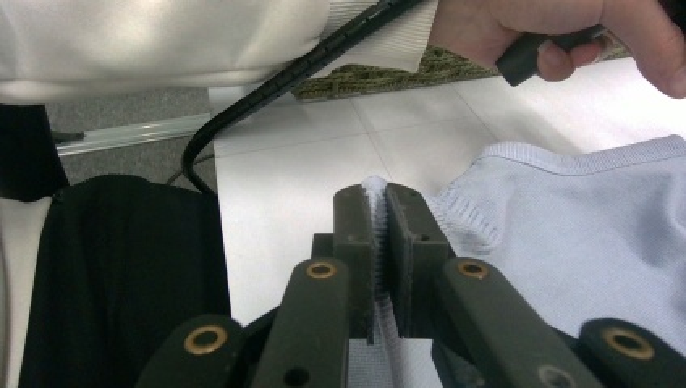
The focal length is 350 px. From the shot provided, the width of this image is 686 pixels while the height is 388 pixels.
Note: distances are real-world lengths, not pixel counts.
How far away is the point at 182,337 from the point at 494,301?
0.053 meters

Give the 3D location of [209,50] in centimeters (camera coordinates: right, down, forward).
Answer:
(-7.1, -7.6, 18.6)

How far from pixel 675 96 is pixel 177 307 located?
1.039ft

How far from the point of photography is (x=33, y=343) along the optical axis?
0.210 meters

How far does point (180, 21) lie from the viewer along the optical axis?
17.2 cm

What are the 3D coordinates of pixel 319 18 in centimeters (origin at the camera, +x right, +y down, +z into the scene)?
(-1.2, -9.2, 18.4)

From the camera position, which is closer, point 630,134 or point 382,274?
point 382,274

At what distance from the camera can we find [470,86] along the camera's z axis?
0.304 m

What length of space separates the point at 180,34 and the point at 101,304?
0.187m

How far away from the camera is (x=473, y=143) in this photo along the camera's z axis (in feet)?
0.845

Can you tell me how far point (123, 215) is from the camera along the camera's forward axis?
27.7 cm

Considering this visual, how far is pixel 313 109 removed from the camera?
0.891 feet

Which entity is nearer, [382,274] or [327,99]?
[382,274]

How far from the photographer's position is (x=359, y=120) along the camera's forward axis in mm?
267

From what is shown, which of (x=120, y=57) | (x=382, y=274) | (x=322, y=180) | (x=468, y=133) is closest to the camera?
(x=382, y=274)

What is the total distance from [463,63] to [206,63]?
0.206m

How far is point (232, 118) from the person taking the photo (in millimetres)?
237
